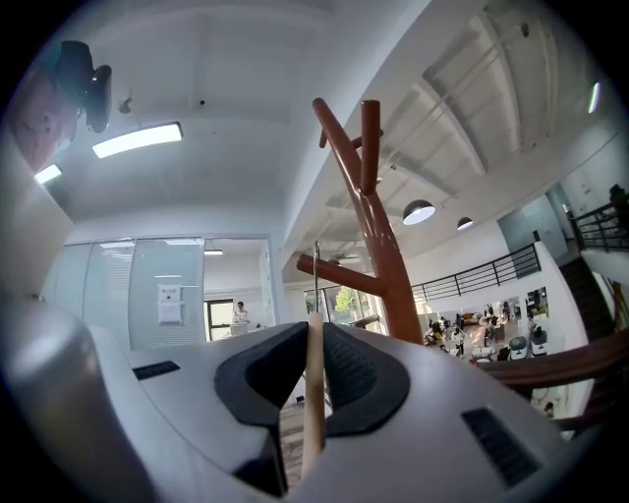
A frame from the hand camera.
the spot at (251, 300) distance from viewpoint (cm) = 427.7
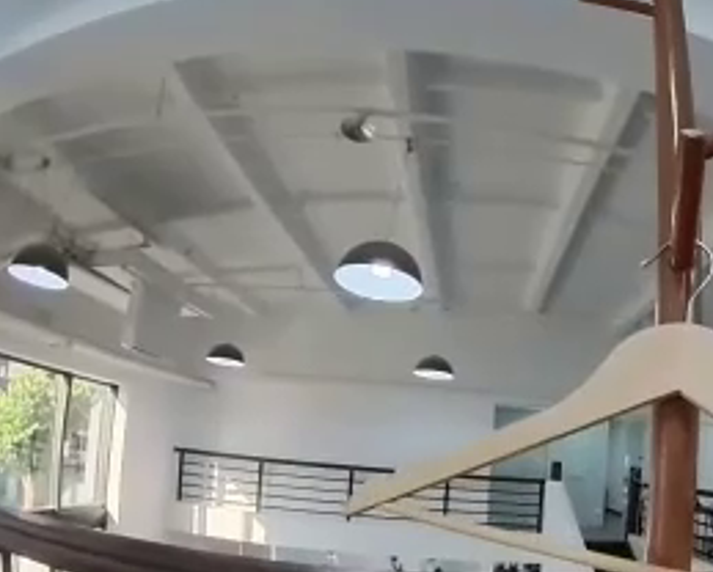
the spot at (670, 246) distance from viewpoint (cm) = 22.8
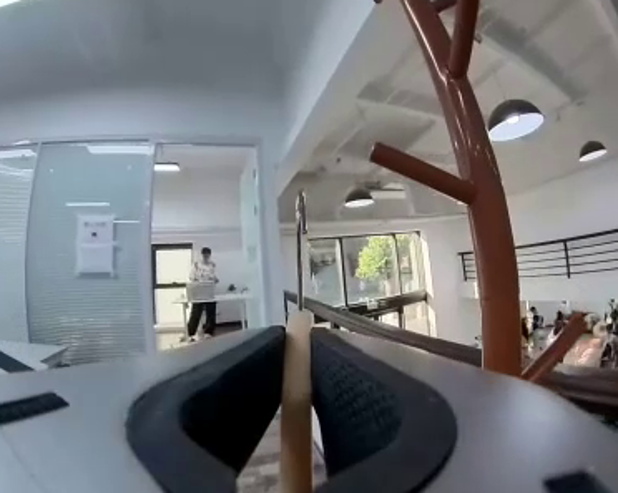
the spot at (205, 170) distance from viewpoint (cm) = 427.4
